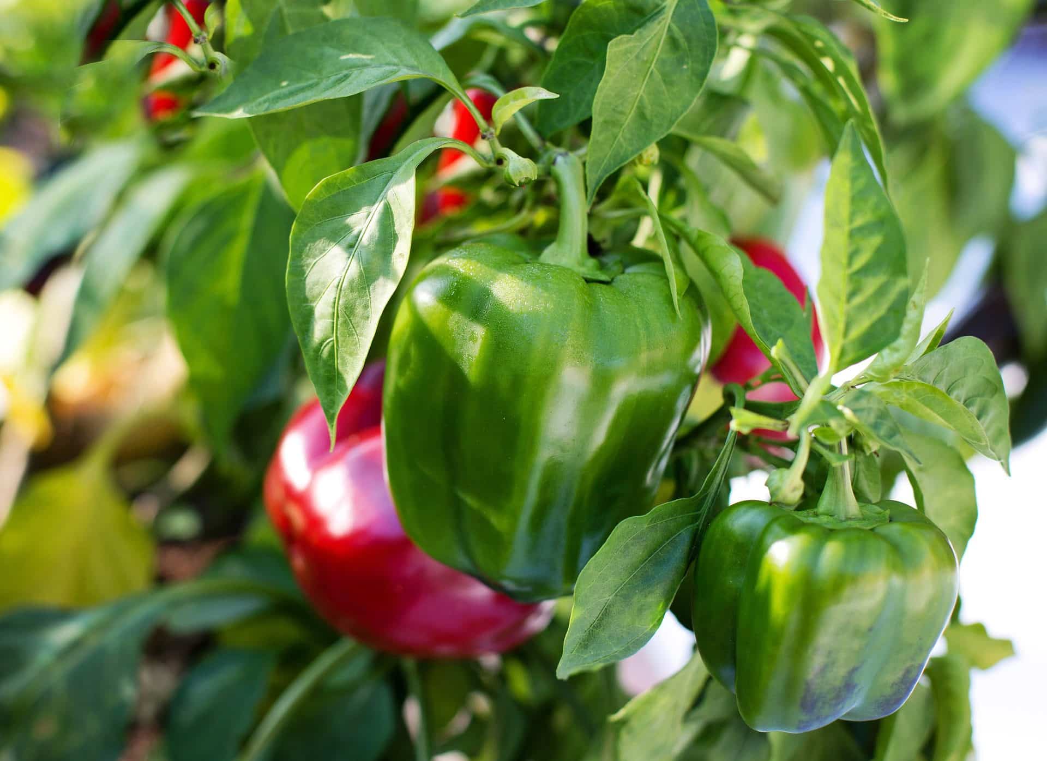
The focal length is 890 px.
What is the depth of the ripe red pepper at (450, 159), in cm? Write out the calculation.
Endpoints: (471, 88), (435, 219)
True span ≈ 8.2 cm
Span in the image = √((471 − 435)² + (219 − 88)²) = 136 px
Distance = focal length × true span ÷ span in the image = 890 × 8.2 ÷ 136 = 53.7 cm
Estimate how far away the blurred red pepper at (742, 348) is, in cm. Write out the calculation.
Endpoints: (767, 240), (767, 402)
True span ≈ 9.7 cm
Span in the image = 402 − 240 = 162 px
Distance = focal length × true span ÷ span in the image = 890 × 9.7 ÷ 162 = 53.3 cm
